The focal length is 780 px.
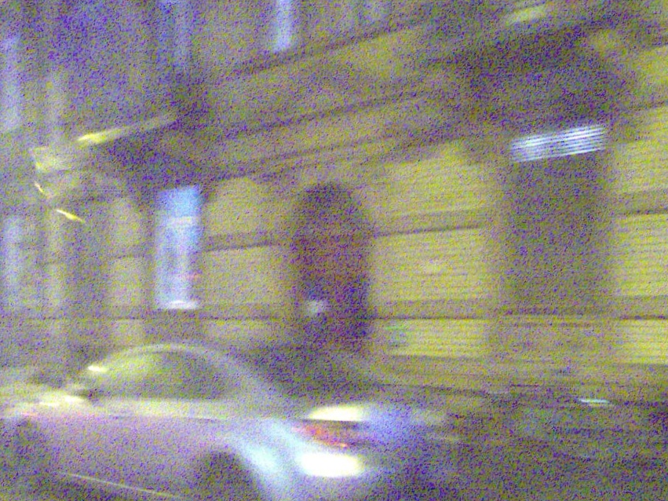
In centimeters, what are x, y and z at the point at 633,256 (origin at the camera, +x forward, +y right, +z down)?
(839, 310, 7)

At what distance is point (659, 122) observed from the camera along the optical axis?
27.3 ft

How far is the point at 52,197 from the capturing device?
15.2 m

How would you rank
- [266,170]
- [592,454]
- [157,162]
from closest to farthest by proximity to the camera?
1. [592,454]
2. [266,170]
3. [157,162]

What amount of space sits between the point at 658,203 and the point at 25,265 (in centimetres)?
1228

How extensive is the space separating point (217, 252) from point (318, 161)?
2346 millimetres

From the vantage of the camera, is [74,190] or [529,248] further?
[74,190]

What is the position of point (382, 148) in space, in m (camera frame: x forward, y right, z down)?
(10.41, 0.62, -1.28)

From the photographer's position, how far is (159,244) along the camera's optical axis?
13.5 m

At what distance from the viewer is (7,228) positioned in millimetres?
16843

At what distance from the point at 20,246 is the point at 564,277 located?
11.4 meters

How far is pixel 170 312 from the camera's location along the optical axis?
12856 mm

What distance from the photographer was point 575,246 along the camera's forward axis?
8.95 metres

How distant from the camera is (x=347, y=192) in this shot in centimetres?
1111

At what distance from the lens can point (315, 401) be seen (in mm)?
5081

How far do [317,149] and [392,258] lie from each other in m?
1.97

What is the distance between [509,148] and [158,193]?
6507 mm

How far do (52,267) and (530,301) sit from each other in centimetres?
982

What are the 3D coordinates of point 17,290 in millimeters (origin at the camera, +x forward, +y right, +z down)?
(16542, -6855, 826)

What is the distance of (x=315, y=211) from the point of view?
38.9 ft

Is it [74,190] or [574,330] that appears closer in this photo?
[574,330]

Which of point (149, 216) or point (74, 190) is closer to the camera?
point (149, 216)

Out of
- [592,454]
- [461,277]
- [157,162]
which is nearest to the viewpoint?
[592,454]
